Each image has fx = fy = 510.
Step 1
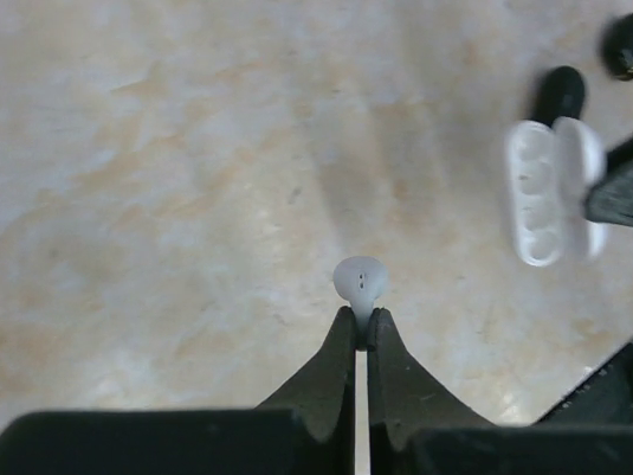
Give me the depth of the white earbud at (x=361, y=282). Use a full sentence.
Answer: In this image, the depth of the white earbud at (x=361, y=282) is roughly 14.2 centimetres.
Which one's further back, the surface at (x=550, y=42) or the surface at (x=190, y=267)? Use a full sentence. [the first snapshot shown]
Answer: Between the surface at (x=550, y=42) and the surface at (x=190, y=267), the more distant from the lens is the surface at (x=550, y=42).
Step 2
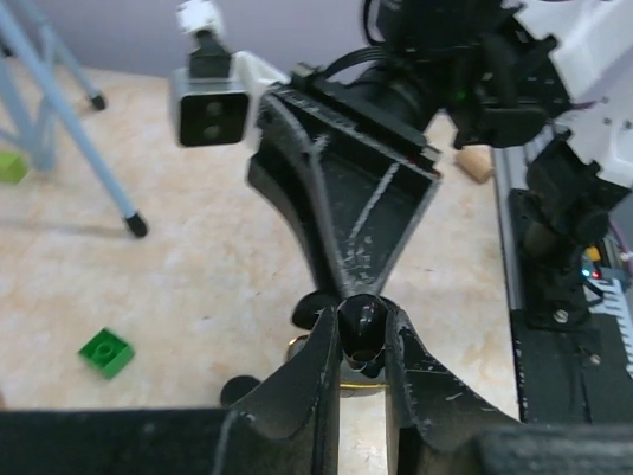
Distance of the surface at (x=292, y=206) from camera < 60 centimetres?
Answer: yes
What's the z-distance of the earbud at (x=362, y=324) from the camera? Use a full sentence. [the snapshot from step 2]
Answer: In camera coordinates, the earbud at (x=362, y=324) has a depth of 13.8 centimetres.
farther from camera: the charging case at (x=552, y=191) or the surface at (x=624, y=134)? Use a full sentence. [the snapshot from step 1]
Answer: Of the charging case at (x=552, y=191) and the surface at (x=624, y=134), the more distant from the viewpoint is the surface at (x=624, y=134).
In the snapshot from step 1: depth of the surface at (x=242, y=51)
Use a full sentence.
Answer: From where the picture was taken, the surface at (x=242, y=51) is about 27.8 centimetres away.
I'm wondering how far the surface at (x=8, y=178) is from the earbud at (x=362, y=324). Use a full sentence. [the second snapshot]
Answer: The segment joining the earbud at (x=362, y=324) and the surface at (x=8, y=178) has a length of 60.2 centimetres.
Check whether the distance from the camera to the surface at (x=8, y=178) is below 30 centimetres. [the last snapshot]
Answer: no
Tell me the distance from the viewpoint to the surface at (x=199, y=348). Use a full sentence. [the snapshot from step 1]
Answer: From the lens, the surface at (x=199, y=348) is about 26.6 centimetres away.
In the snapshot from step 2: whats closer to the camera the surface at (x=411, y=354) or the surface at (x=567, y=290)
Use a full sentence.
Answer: Looking at the surface at (x=411, y=354) and the surface at (x=567, y=290), the camera sits closer to the surface at (x=411, y=354).
